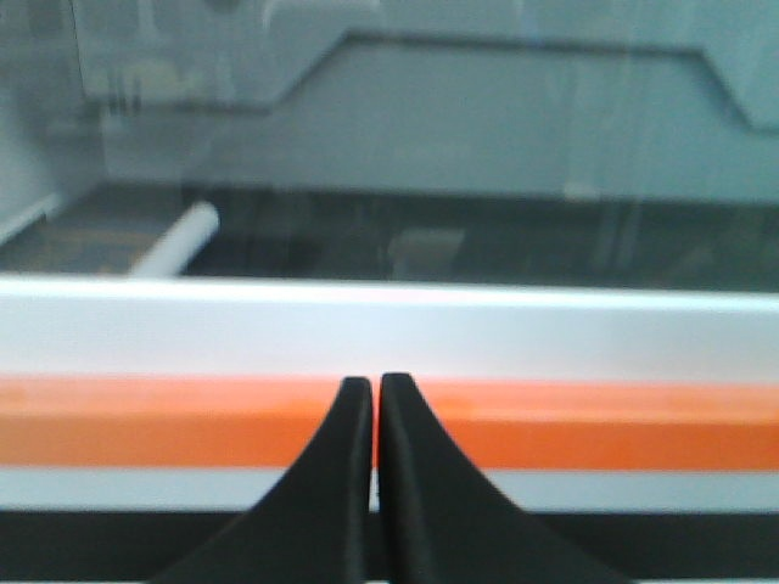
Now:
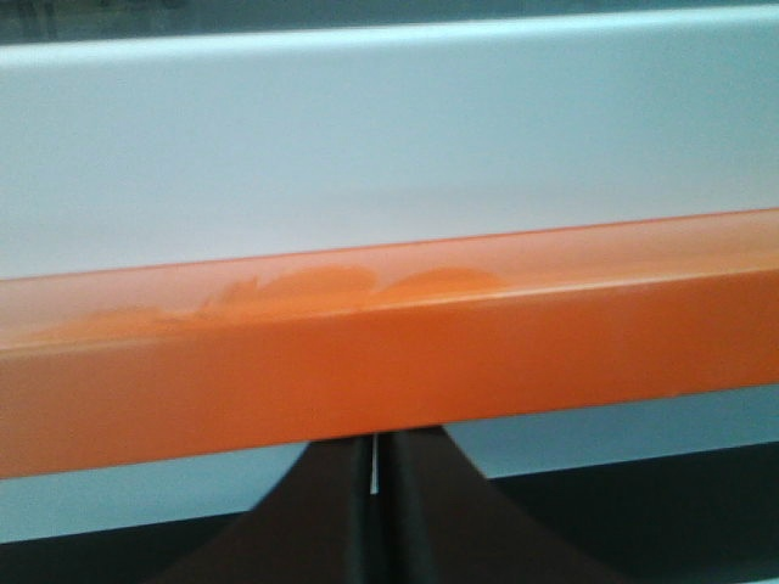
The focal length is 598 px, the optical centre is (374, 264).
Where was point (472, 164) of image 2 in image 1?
[483, 316]
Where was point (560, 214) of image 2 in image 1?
[526, 345]
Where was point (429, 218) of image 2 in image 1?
[458, 339]
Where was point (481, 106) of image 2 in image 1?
[490, 290]
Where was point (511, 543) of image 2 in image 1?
on the gripper
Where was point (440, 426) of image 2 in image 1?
on the gripper
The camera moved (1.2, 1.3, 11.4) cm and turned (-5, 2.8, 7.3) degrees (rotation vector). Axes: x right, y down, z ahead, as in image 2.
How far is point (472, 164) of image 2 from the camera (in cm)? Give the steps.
In image 1: (483, 316)
Lens distortion: small
Without the rotation = (483, 316) rotated by (5, -2.8, -7.3) degrees = (455, 251)
Parallax in y = 251 - 164 = 87 px
Pixels from centre = 251 - 264 = -13 px
Depth = (focal length * move down - pixels from centre * move ahead) / parallax = (598 * 1.3 - (-13) * 11.4) / 87 = (777.4 - (-148.2)) / 87 = 925.6 / 87 = 10.6 cm
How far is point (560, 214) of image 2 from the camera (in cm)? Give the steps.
In image 1: (526, 345)
Lens distortion: small
Without the rotation = (526, 345) rotated by (5, -2.8, -7.3) degrees = (500, 274)
Parallax in x = 500 - 560 = -60 px
Pixels from centre = 500 - 374 = 126 px
Depth = (focal length * move right - pixels from centre * move ahead) / parallax = (598 * 1.2 - 126 * 11.4) / (-60) = (717.6 - 1436.4) / (-60) = -718.8 / (-60) = 12.0 cm
